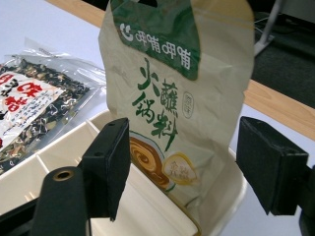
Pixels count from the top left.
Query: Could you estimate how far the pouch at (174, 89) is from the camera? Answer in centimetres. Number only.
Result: 12.8
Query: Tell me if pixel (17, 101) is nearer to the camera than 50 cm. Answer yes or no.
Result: Yes
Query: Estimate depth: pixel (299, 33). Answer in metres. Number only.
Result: 1.620
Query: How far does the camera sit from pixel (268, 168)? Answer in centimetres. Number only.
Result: 7.4
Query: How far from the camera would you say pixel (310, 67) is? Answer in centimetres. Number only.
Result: 136.8
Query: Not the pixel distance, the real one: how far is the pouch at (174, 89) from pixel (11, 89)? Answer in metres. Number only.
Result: 0.251
